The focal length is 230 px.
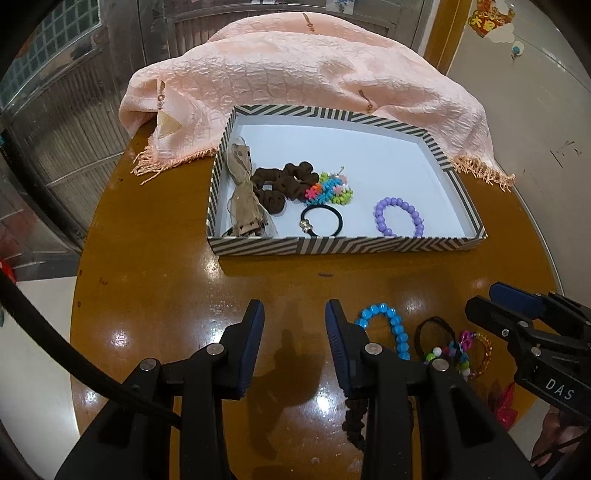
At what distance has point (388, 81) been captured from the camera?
292 millimetres

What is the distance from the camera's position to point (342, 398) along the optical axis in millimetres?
159

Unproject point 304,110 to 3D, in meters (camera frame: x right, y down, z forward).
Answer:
(0.013, -0.205, 0.296)

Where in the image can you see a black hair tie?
(338, 222)

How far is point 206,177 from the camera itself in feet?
0.862

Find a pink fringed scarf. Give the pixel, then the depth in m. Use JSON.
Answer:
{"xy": [296, 74], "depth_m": 0.270}

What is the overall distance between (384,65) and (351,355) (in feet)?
1.504

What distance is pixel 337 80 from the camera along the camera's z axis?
1.053 ft

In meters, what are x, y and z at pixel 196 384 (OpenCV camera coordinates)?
(-0.032, 0.044, 0.058)

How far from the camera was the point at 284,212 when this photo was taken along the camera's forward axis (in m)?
0.240

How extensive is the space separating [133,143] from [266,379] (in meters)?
0.420

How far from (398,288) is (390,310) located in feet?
0.101

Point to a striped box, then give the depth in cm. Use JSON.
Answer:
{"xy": [369, 246], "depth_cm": 20.9}

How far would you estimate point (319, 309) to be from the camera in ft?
0.647

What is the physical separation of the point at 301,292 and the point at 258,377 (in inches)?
3.37

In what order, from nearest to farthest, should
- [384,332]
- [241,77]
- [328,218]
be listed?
[384,332] → [328,218] → [241,77]

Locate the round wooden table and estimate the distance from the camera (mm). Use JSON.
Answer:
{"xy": [148, 259], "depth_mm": 204}

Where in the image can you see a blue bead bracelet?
(399,329)

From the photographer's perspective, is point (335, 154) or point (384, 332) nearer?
point (384, 332)

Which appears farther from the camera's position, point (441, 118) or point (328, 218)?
point (441, 118)

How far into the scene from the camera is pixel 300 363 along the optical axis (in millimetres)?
173

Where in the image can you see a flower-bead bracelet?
(329, 189)

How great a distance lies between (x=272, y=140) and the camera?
0.969 feet
